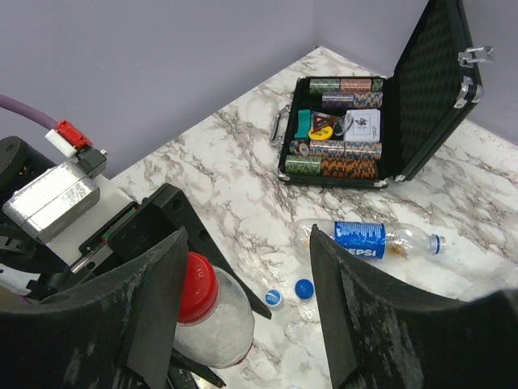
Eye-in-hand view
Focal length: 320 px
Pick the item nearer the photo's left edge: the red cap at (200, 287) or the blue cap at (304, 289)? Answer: the red cap
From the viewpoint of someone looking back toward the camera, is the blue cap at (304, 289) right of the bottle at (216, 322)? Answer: no
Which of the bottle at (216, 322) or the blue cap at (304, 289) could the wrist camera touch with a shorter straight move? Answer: the bottle
